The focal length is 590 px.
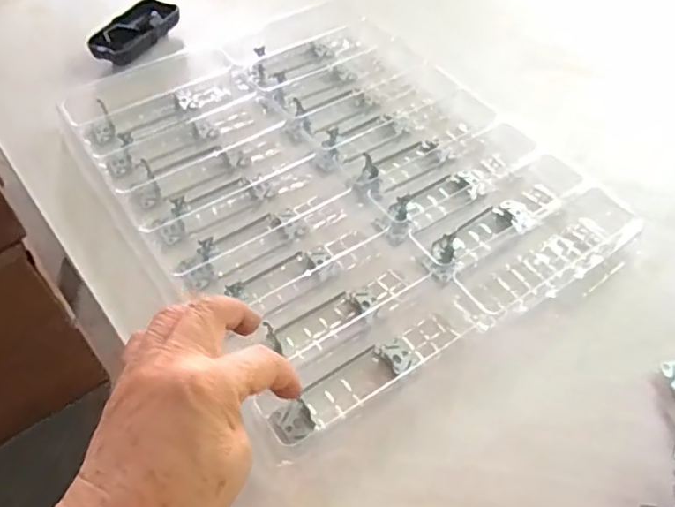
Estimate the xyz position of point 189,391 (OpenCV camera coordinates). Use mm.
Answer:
(-68, 64, 271)

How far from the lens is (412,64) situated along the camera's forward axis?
1.996ft

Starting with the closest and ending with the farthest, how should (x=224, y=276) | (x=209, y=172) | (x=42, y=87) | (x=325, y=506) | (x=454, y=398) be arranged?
(x=325, y=506)
(x=454, y=398)
(x=224, y=276)
(x=209, y=172)
(x=42, y=87)

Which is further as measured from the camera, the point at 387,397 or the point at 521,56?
the point at 521,56

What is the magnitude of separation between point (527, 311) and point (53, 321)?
2.732 ft

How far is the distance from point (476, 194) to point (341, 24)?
278 millimetres

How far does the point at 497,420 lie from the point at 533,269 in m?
0.130

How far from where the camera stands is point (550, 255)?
0.466m

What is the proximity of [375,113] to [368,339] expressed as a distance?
263 mm

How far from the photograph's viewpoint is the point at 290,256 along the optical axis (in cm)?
47.4

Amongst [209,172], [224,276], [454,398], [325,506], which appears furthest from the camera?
[209,172]

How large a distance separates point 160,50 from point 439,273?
40.7cm

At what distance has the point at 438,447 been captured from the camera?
0.379 m

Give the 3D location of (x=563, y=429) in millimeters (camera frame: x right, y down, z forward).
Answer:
(150, 117, 386)

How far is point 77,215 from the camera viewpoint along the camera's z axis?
497mm

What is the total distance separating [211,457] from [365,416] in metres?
0.149

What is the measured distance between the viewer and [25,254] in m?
0.883

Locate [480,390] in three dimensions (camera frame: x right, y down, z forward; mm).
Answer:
(99, 95, 402)

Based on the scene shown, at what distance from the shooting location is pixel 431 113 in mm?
577

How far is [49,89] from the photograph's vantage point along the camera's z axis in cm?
60.4

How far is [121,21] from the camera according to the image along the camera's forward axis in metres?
0.650

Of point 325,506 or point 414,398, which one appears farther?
point 414,398

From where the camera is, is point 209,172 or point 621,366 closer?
point 621,366
